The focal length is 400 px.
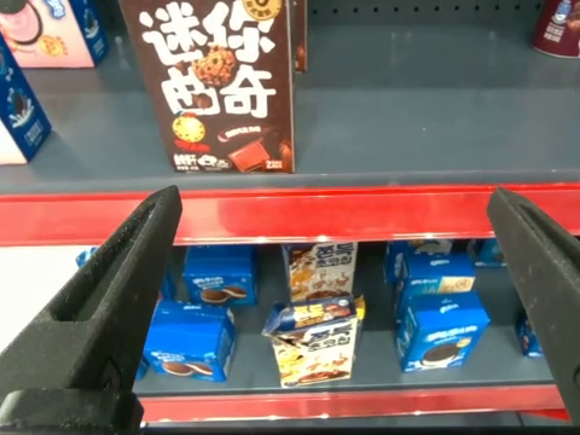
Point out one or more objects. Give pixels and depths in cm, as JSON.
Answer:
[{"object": "brown cookie box", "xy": [225, 85], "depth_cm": 26.1}]

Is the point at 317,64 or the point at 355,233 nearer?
the point at 355,233

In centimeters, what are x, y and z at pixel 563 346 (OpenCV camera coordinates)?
(6.1, 2.9, 8.6)

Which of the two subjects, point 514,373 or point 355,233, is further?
point 514,373

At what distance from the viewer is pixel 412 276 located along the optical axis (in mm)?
567

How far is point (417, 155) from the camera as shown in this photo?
0.30 meters

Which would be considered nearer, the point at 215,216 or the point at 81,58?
the point at 215,216

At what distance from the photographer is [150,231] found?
10.2 cm

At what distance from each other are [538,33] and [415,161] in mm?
246

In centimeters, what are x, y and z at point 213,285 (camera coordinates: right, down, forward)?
(-12.9, 11.5, 66.6)

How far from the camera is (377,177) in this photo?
0.28 meters

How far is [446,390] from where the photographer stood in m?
0.59

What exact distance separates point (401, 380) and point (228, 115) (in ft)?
1.65

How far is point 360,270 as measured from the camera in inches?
28.39

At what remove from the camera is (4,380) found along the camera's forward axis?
66 mm

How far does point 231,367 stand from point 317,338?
18.2 cm

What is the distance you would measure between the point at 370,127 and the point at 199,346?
16.37 inches

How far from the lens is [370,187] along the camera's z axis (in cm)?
28.4
